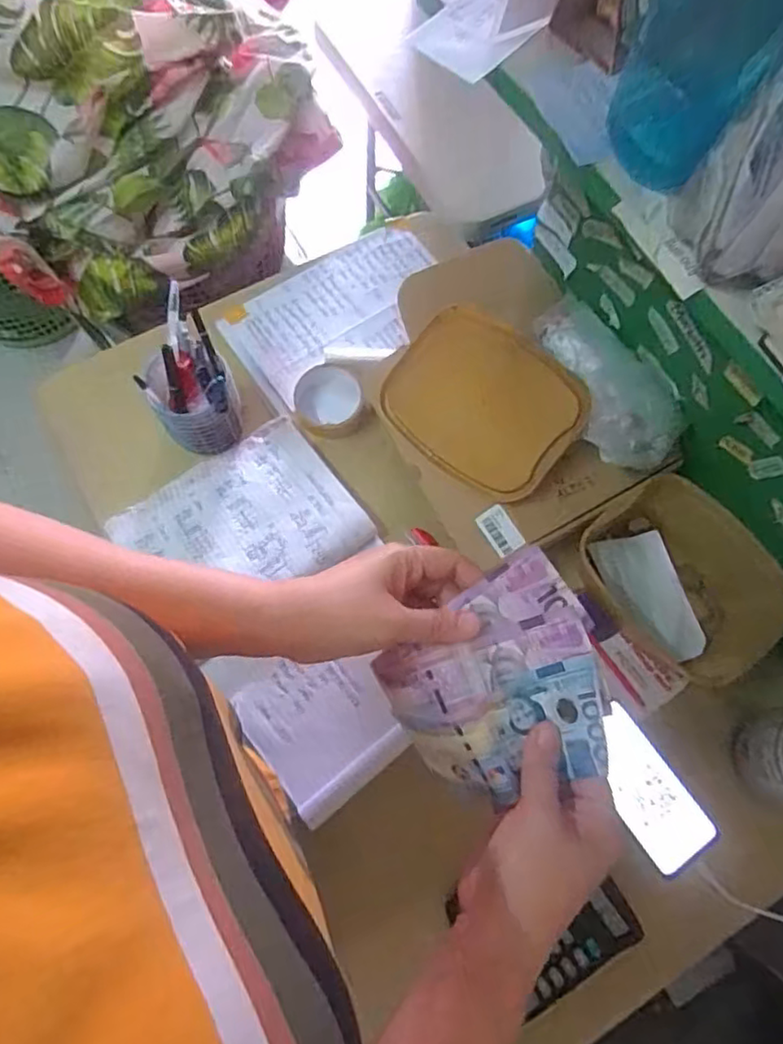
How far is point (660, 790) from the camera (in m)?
0.619
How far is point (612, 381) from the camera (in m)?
0.628
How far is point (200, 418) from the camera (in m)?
0.657
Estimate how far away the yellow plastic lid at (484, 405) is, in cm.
66.2
